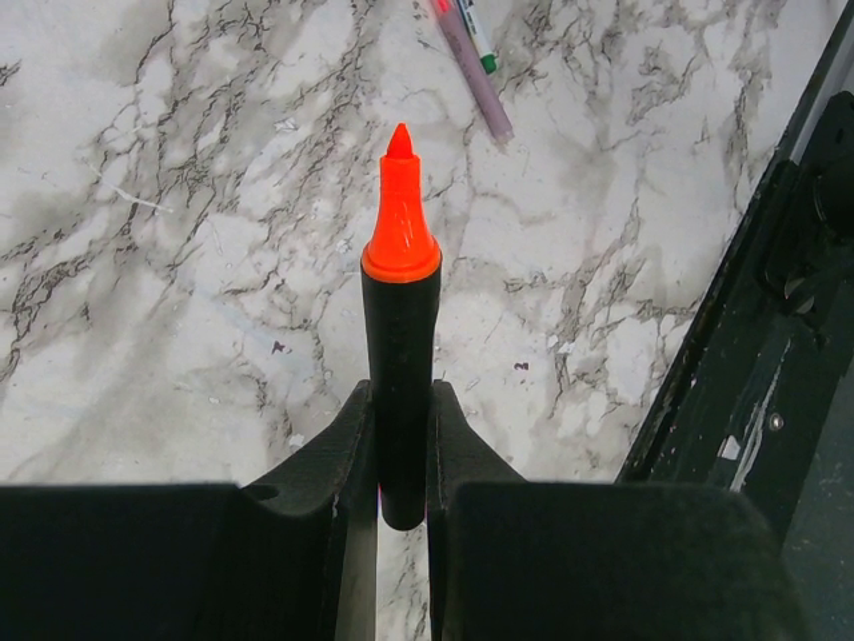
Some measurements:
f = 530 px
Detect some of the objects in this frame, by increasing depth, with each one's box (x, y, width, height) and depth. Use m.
- pink pen: [434, 0, 80, 144], 0.302 m
- white and green marker: [456, 0, 42, 73], 0.307 m

